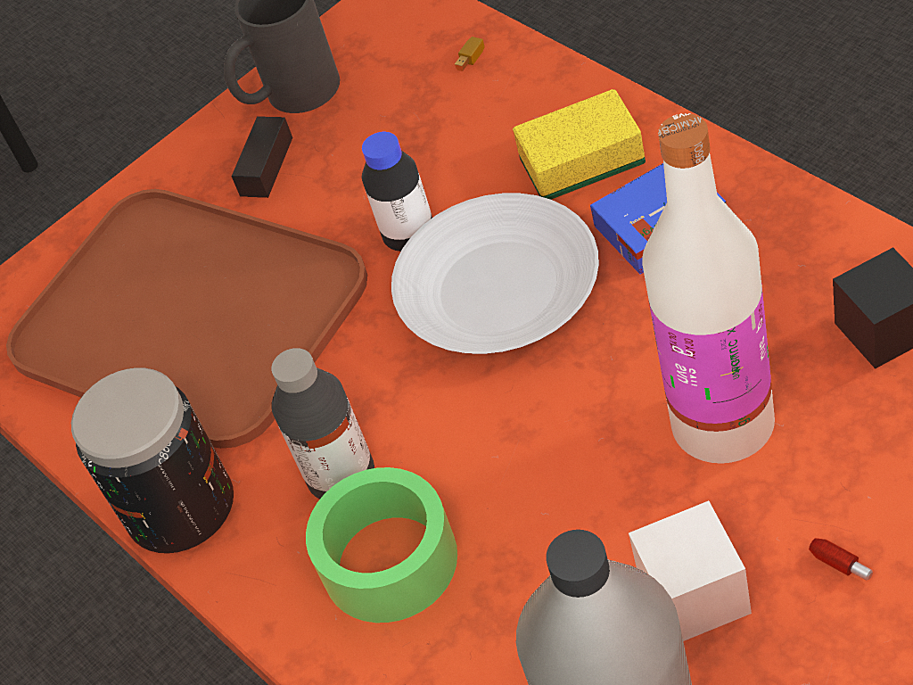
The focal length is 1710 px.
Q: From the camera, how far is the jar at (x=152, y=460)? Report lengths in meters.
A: 1.20 m.
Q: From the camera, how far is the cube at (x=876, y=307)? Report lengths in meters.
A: 1.24 m.
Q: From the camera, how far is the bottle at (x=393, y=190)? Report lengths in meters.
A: 1.38 m.
